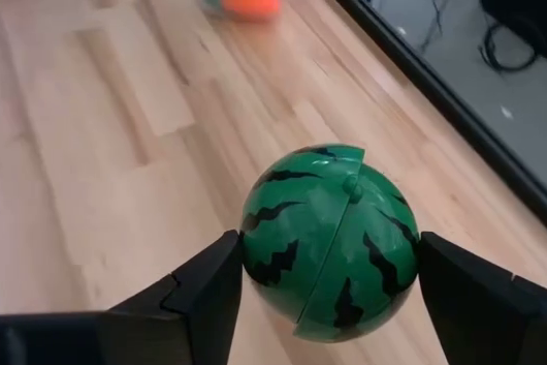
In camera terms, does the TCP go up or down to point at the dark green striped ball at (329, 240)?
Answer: Up.
